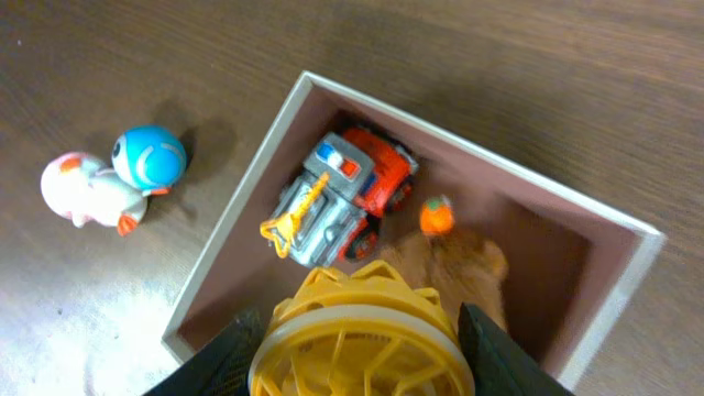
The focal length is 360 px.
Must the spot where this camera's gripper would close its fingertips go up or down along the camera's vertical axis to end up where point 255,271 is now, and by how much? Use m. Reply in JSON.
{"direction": "down", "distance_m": 0.023}

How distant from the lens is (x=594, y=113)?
0.780 feet

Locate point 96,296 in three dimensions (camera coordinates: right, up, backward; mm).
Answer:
(-266, -105, -372)

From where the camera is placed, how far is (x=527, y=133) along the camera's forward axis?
250 millimetres

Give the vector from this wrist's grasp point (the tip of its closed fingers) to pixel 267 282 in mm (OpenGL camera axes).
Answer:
(-68, -37, -205)

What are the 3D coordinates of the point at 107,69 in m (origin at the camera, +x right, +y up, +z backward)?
(-0.293, 0.154, -0.428)

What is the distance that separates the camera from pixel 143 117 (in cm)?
39.1

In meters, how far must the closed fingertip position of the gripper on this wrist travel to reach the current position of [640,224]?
0.135

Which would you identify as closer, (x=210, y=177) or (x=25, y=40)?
(x=210, y=177)

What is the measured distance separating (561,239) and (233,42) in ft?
1.126

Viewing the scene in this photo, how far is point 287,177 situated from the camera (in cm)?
24.7

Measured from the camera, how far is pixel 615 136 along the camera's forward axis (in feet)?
0.759

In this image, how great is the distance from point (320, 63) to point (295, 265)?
0.181 m

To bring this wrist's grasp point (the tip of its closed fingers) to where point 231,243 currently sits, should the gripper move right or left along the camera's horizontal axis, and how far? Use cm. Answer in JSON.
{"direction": "left", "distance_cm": 7.8}

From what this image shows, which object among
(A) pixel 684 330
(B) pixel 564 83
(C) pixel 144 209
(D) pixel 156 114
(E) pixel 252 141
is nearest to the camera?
(A) pixel 684 330

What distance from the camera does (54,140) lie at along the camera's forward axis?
440 millimetres

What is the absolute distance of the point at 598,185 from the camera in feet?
0.754

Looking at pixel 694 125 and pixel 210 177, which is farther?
pixel 210 177

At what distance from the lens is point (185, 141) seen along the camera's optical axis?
364 mm

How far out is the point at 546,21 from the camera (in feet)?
0.848

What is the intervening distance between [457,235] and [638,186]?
124 mm

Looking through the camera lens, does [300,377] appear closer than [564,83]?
Yes

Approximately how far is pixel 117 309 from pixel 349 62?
334 mm

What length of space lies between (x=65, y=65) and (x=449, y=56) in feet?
1.596

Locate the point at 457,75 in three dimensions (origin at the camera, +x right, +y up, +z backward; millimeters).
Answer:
(84, 94, -275)

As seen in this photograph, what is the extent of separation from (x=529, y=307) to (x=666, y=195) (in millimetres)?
107

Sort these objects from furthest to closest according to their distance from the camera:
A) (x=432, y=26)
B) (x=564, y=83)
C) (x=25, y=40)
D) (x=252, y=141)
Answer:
(x=25, y=40) → (x=252, y=141) → (x=432, y=26) → (x=564, y=83)
